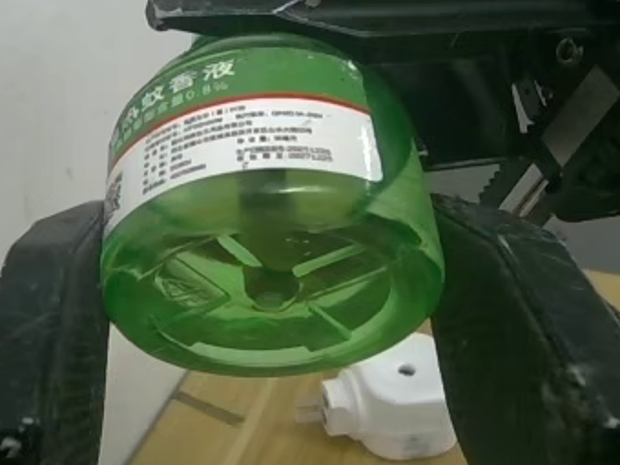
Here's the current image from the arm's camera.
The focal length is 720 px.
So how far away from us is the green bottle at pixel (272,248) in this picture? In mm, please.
82
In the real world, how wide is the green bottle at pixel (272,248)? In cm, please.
3.6
